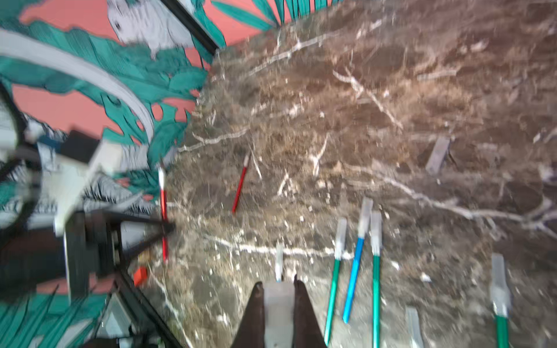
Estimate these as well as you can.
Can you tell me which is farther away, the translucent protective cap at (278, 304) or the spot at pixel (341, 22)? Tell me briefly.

My answer is the spot at pixel (341, 22).

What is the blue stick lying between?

The blue stick is lying between two green sticks on the brown marbled surface.

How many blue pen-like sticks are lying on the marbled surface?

There is one blue stick.

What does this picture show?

A blurry view of a brown marbled surface with pale veins, with thin green, blue and red pen-like sticks and some clear caps scattered on it, beside a colorful pink and teal patterned background.

